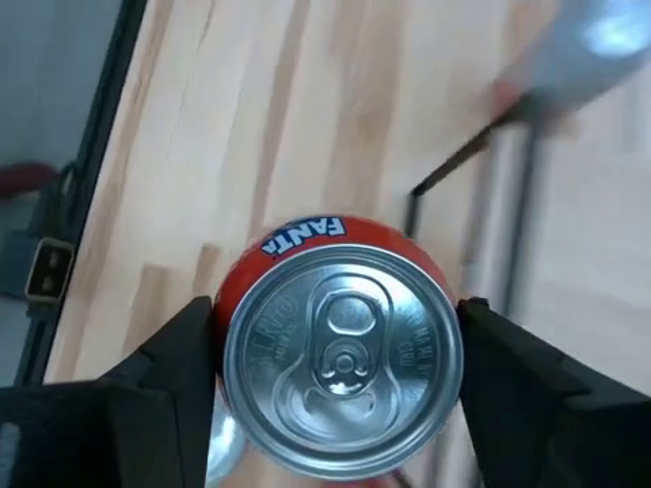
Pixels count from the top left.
distance camera the orange soda can at pixel (342,347)
Tell me briefly.
Answer:
Close to 9.5 centimeters.
I need to know which is nearer the camera, the spot at (590,275) or the spot at (292,61). Tell me briefly.
Answer:
Pretty sure it's the spot at (590,275).
How far away from the viewer does the spot at (612,166) sit? Tell me briefly.
Answer:
Depth: 23.8 centimeters.
Distance of the spot at (423,385) from the lens? Tell me briefly.
Answer:
It's roughly 9.8 centimeters from the lens.
Could you estimate how far the spot at (347,304) is from the camera? Tell me briefly.
Answer:
Somewhere near 9.6 centimeters.
Compare the spot at (125,75) with the spot at (2,311): which one is closer to the camera? Tell me briefly.
Answer:
Going with the spot at (125,75).
